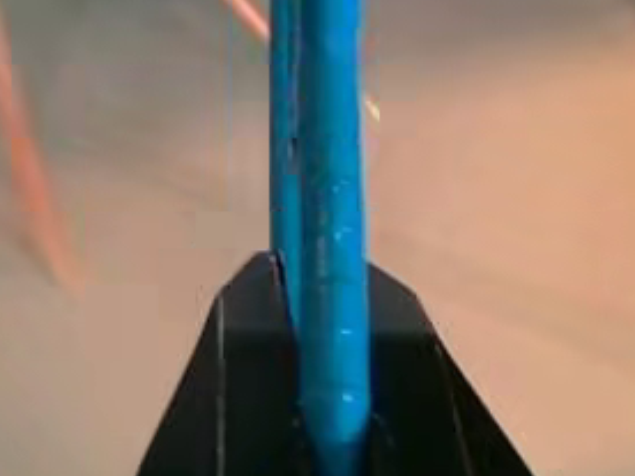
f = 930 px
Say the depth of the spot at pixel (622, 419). About 84.3 cm.
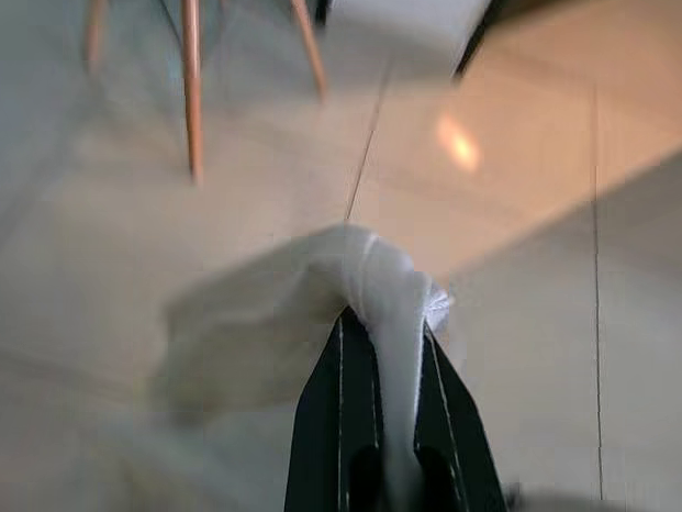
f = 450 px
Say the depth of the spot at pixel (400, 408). About 7.3 cm.
